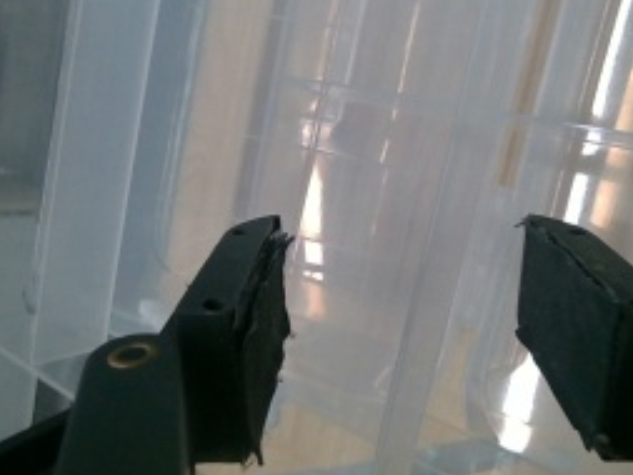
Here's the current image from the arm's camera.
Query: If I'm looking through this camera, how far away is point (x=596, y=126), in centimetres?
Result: About 25.4 cm
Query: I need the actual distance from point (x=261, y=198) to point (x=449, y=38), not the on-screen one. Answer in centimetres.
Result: About 15.5 cm
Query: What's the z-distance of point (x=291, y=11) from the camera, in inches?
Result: About 13.6 in
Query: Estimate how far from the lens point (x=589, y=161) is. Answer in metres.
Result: About 0.256 m
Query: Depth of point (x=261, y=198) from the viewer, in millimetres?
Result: About 362 mm
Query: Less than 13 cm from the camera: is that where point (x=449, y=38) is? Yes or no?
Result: No
